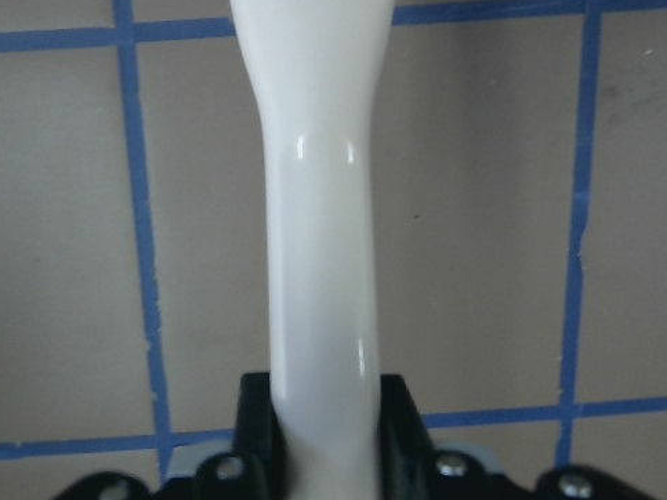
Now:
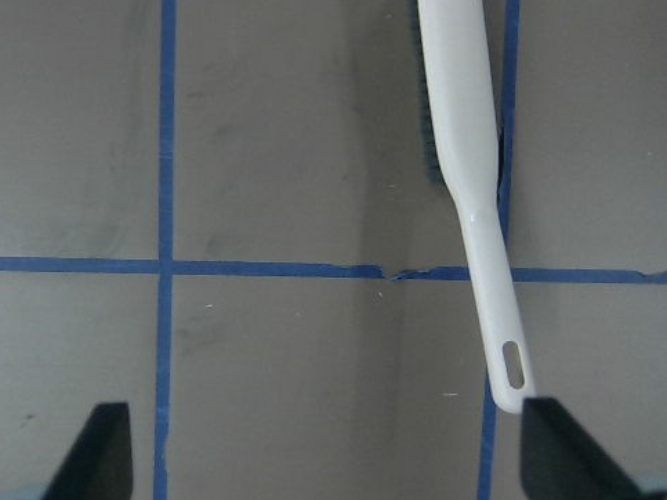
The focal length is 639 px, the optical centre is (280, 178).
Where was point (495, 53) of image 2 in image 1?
out of view
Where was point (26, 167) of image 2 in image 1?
out of view
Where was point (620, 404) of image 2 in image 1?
out of view
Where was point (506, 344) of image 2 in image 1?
out of view
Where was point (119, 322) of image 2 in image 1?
[531, 84]
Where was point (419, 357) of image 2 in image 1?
out of view
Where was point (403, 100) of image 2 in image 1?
out of view
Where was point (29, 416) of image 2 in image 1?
[417, 215]
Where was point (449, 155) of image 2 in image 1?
out of view
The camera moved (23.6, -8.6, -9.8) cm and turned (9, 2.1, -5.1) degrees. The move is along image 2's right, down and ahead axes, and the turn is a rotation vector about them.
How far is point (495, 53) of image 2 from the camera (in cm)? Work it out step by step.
In image 1: out of view, so can't triangulate
Depth: about 44.4 cm
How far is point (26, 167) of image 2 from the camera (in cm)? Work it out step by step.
In image 1: out of view, so can't triangulate
Depth: about 43.5 cm
